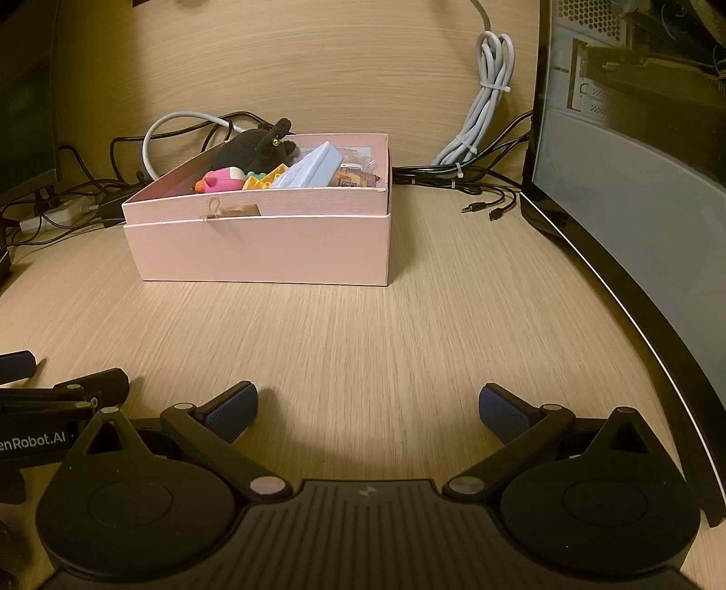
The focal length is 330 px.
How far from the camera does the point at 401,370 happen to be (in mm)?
171

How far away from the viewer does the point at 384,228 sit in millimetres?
199

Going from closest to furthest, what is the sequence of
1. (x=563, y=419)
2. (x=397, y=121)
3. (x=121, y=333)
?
(x=563, y=419) < (x=121, y=333) < (x=397, y=121)

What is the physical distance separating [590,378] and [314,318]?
0.168 metres

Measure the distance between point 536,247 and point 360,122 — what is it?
249mm

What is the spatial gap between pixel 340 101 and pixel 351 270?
256mm

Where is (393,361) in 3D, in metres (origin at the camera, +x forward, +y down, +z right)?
(0.176, 0.031, 0.012)

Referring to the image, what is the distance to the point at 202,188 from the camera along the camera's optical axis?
26.4cm

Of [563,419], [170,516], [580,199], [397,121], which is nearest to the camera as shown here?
[170,516]

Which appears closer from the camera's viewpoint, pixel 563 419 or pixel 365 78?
pixel 563 419

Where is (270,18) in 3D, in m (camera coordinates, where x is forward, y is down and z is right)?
(0.282, -0.334, -0.117)

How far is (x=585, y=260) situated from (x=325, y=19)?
371mm

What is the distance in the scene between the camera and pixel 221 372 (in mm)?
166

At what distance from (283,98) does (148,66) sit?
21.1cm

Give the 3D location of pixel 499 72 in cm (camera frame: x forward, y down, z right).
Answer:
(28.2, -24.5, 13.8)

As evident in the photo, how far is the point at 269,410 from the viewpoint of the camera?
0.150 m

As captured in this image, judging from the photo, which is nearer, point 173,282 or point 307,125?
point 173,282

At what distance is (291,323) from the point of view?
0.198 m

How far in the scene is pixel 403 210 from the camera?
332 mm

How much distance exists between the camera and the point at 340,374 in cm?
16.9

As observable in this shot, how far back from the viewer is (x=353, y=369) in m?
0.171

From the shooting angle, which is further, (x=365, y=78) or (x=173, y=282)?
(x=365, y=78)

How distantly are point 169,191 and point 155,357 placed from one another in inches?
6.26
